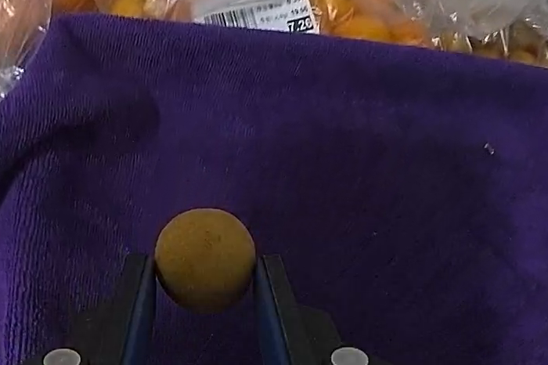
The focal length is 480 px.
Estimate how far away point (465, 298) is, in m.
0.171
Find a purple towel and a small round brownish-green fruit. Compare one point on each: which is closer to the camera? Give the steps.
Purple towel: at (438, 202), depth ≈ 19.7 cm
Small round brownish-green fruit: at (203, 251), depth ≈ 11.1 cm
Comparison: 11.1 < 19.7
Answer: small round brownish-green fruit
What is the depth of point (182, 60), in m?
0.196
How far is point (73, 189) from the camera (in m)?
0.155
